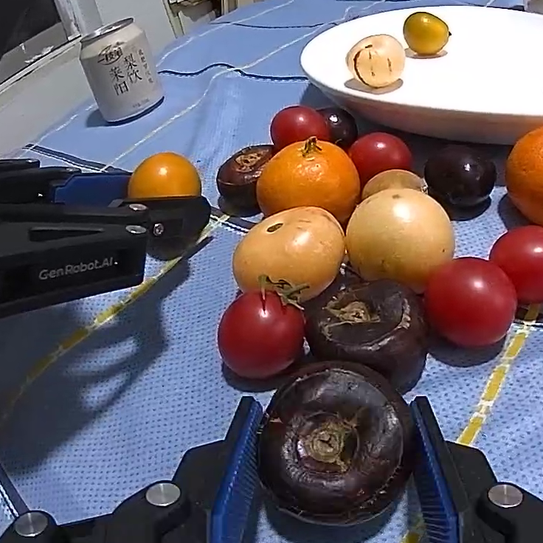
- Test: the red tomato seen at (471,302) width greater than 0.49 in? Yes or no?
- yes
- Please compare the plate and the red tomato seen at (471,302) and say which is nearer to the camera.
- the red tomato
